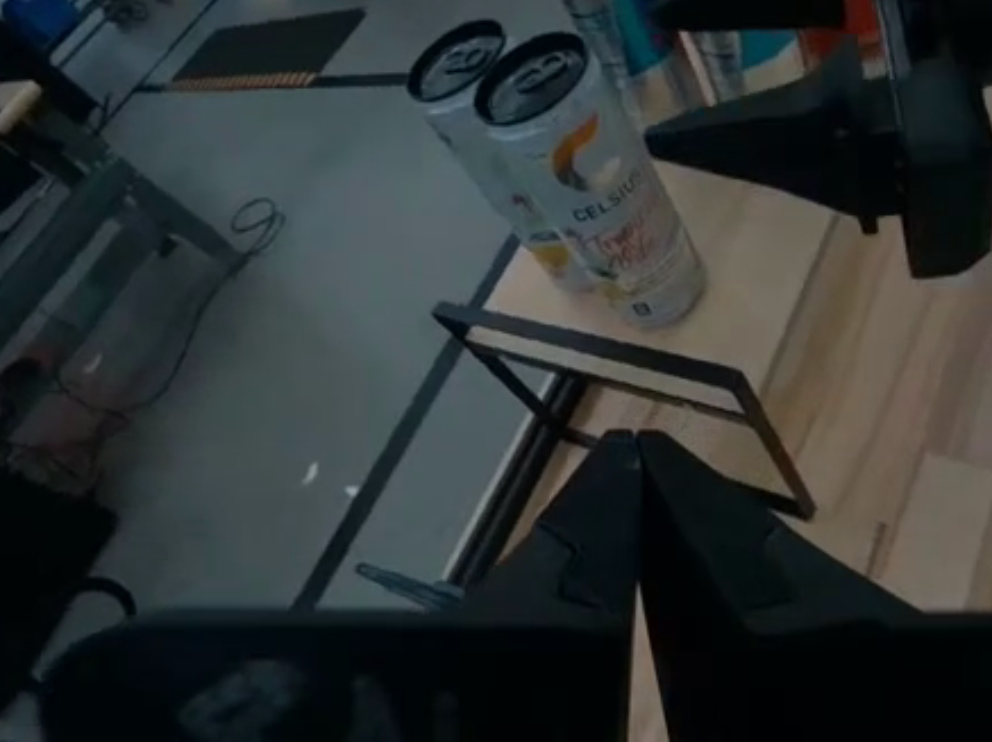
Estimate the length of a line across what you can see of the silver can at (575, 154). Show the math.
True size ≈ 15.6 cm
Endpoints: (515, 48), (670, 320)
Size in pixels = sqrt((670 - 515)^2 + (320 - 48)^2) = 313 px
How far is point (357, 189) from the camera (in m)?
2.546
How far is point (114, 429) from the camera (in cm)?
241.6
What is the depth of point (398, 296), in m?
2.122
